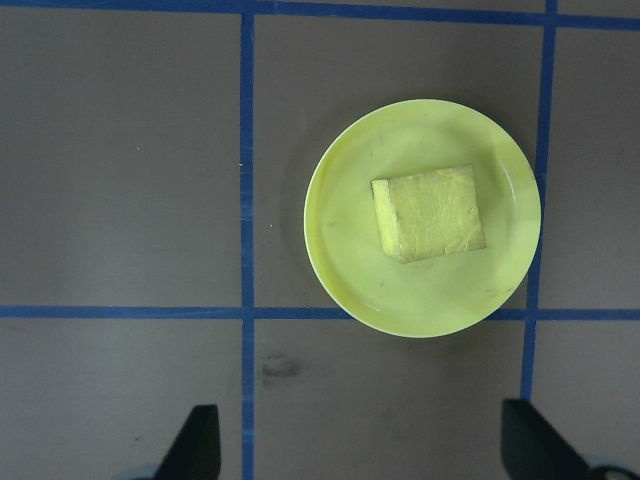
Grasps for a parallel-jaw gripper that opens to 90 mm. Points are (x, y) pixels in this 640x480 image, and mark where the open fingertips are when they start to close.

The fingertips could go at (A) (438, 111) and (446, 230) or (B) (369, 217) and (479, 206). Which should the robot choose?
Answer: B

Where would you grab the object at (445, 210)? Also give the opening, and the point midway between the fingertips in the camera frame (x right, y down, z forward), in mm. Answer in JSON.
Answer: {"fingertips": [[371, 234], [482, 212]], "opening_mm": 87, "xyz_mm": [79, -12, 353]}

